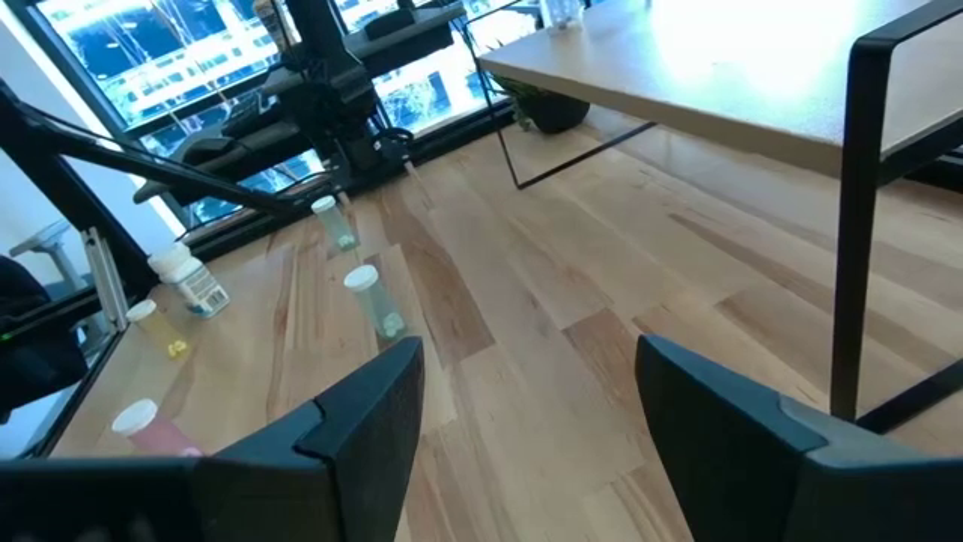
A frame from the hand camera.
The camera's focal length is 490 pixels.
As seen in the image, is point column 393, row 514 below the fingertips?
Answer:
yes
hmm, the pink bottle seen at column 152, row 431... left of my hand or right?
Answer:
left
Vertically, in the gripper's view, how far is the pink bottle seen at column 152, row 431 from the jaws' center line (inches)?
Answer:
down by 6.2
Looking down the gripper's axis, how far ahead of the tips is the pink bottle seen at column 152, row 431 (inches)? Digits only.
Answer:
6.7
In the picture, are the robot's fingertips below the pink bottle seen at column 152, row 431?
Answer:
no
